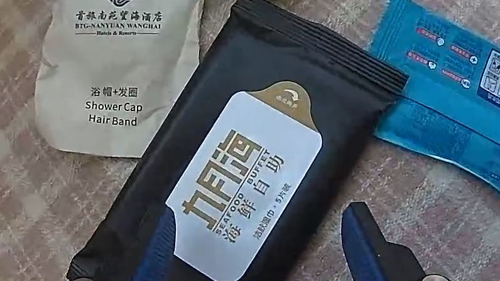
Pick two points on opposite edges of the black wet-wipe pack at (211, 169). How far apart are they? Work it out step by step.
Actual size ≈ 7.1 cm
Edge pixels: (155, 135), (314, 231)
Apparent size = sqrt((314 - 155)^2 + (231 - 135)^2) = 186 px
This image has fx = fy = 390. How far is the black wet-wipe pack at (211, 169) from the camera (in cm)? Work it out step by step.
Distance = focal length * actual size / apparent size = 390 * 7.1 / 186 = 14.9 cm
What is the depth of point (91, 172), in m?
0.158
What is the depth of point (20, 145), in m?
0.164
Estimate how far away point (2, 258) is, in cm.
15.1
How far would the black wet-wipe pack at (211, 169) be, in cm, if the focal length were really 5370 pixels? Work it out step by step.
Distance = focal length * actual size / apparent size = 5370 * 7.1 / 186 = 205.0 cm
